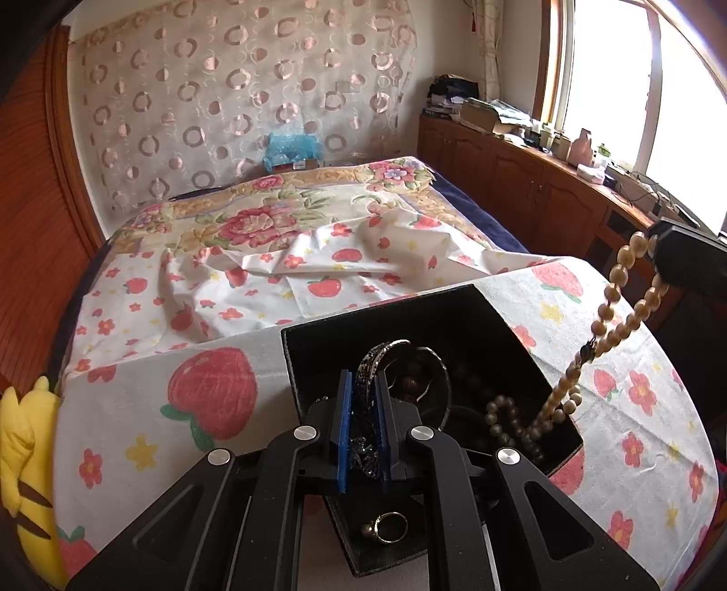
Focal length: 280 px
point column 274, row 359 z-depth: 20 cm
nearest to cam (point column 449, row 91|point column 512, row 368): Point column 512, row 368
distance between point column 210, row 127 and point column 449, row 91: 159 cm
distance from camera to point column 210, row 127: 127 cm
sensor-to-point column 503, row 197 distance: 134 cm
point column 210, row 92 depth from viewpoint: 111 cm
